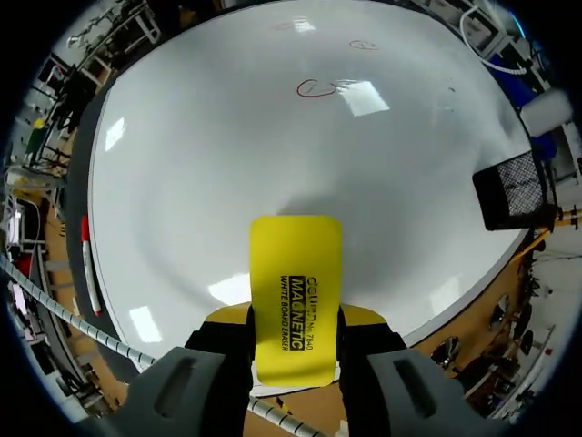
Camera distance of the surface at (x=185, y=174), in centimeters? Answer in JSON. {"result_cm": 15.3}
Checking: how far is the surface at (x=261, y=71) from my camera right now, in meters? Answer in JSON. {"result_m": 0.161}
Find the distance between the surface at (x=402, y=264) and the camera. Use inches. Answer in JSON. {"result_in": 5.6}
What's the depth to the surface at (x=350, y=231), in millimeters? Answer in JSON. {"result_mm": 145}
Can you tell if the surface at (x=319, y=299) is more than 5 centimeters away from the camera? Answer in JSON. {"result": true}
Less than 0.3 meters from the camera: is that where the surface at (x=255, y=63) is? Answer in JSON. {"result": true}
